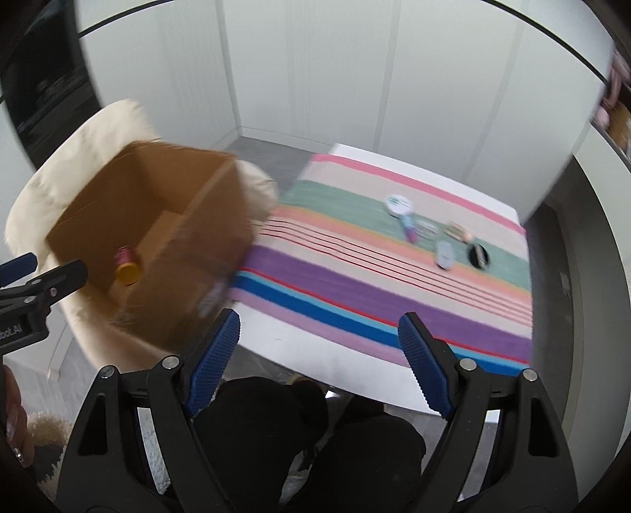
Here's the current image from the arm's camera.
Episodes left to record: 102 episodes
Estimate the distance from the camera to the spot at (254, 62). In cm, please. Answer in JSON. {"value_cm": 96.5}
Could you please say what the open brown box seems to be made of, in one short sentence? It seems to be made of cardboard.
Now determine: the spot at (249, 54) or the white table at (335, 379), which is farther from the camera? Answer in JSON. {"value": "spot at (249, 54)"}
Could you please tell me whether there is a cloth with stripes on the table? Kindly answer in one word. Yes
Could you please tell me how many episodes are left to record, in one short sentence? There are 102 episodes left to record.
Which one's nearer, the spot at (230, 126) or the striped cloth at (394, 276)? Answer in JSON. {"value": "striped cloth at (394, 276)"}
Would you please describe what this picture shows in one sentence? A view past dark gripper jaws with blue pads shows a white table covered by a colourful striped cloth with a few small items on it, next to an open brown box on a cream-coloured seat.
